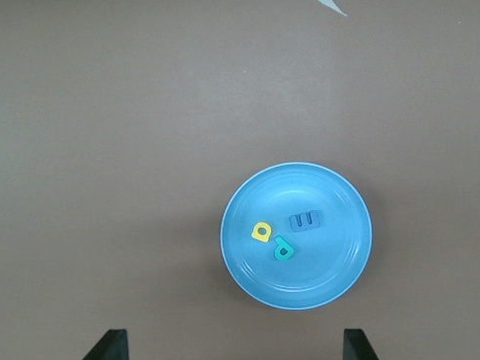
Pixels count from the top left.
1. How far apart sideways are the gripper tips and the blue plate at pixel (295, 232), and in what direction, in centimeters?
5.7cm right
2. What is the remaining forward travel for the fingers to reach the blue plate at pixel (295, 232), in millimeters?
Approx. 349mm
